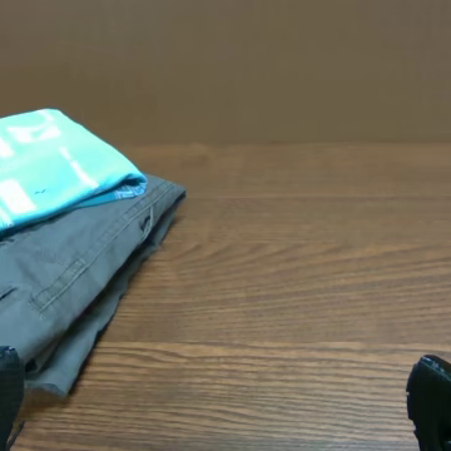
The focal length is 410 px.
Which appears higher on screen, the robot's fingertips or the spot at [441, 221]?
In the shot, the spot at [441, 221] appears higher than the robot's fingertips.
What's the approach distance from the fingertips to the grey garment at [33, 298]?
The grey garment is 13.0 cm ahead.
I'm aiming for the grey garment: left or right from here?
Left for the grey garment.
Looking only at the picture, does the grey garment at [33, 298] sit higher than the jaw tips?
Yes.
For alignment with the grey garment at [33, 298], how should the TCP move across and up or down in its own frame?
Shift 11.2 cm left and 7.5 cm down.
